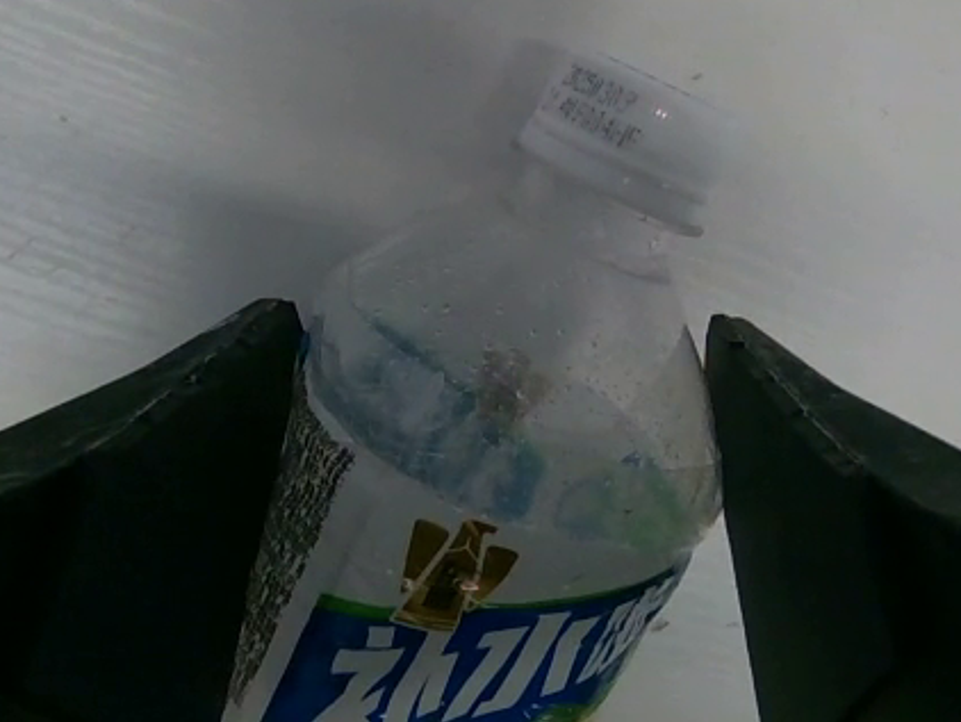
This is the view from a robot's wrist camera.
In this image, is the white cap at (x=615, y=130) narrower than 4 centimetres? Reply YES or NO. YES
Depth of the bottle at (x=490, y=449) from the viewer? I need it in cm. 12.0 centimetres
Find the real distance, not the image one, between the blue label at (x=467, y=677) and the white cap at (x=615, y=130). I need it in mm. 96 millimetres
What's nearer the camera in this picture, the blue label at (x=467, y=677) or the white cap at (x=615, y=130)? the blue label
